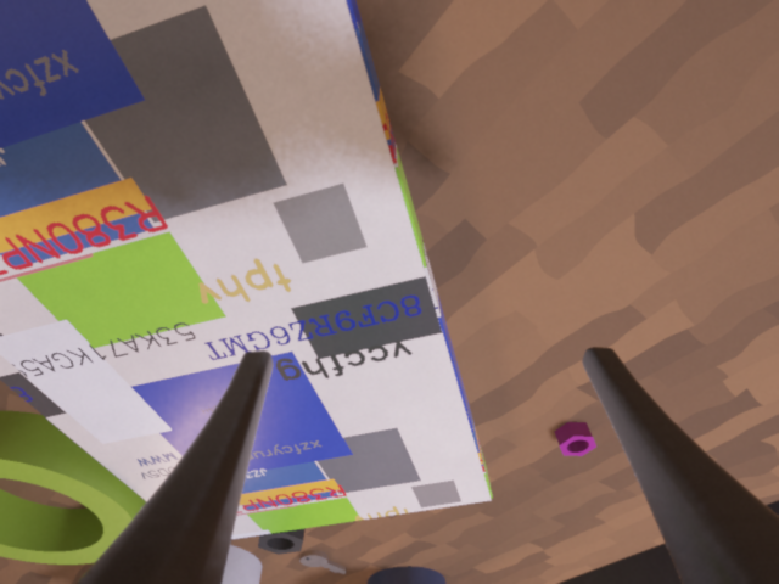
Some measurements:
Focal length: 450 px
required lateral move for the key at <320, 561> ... Left.
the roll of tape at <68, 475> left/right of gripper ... Left.
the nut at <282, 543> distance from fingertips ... 24 cm.
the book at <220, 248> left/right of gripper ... Left.
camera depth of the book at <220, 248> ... 14 cm.
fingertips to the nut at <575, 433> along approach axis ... 6 cm.
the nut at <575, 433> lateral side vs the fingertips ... Right.
